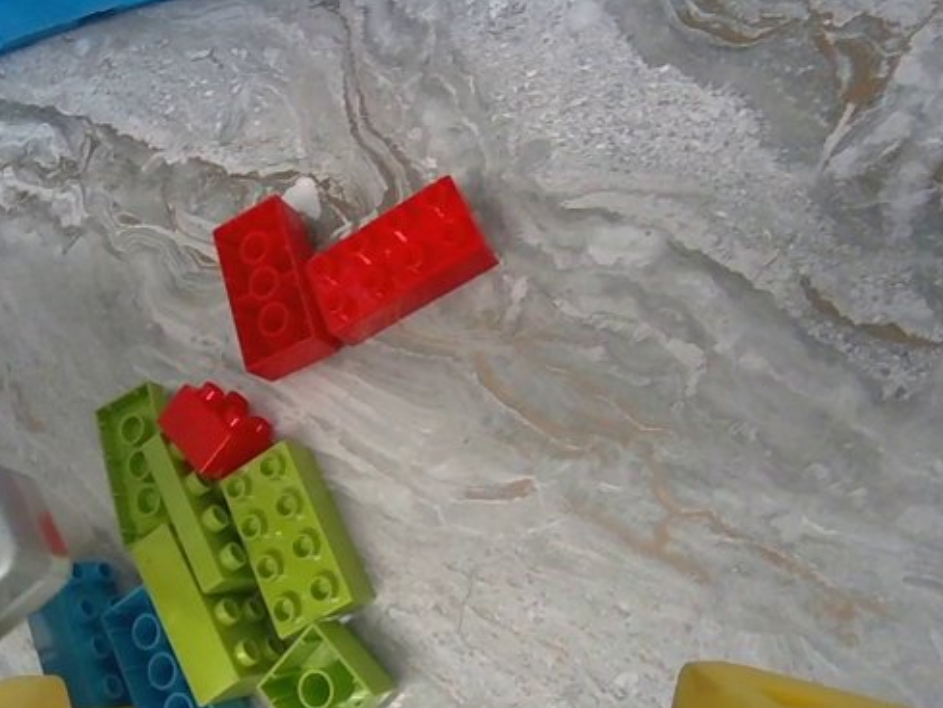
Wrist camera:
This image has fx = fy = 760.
Suppose someone mistakenly exchanged the positions of the small red studded plastic brick at column 209, row 423 and the red lego at column 423, row 249. Would the red lego at column 423, row 249 end up on the right or left of the small red studded plastic brick at column 209, row 423 from this camera's view?
1: left
2: right
1: left
If the small red studded plastic brick at column 209, row 423 is dragged toward the red lego at column 423, row 249, which side of the small red studded plastic brick at column 209, row 423 leads, left or right?
1: left
2: right
2: right
